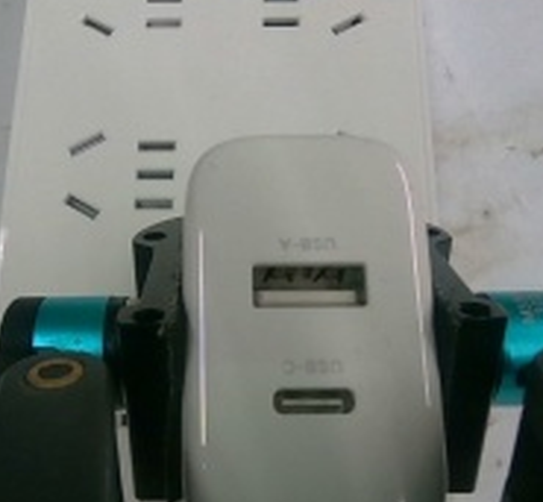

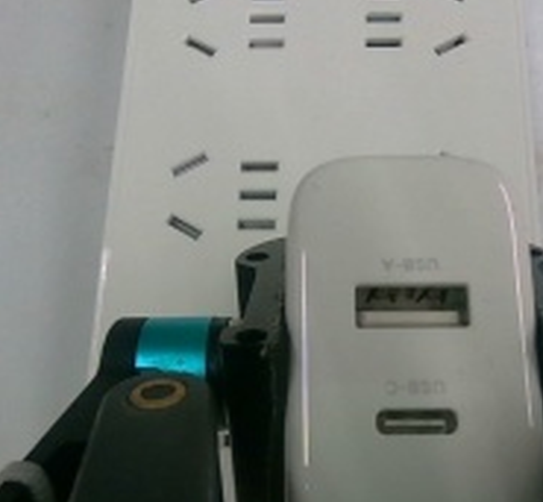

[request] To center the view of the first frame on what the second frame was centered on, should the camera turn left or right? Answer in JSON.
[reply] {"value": "left"}
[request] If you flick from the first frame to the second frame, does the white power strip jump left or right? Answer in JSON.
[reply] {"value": "right"}
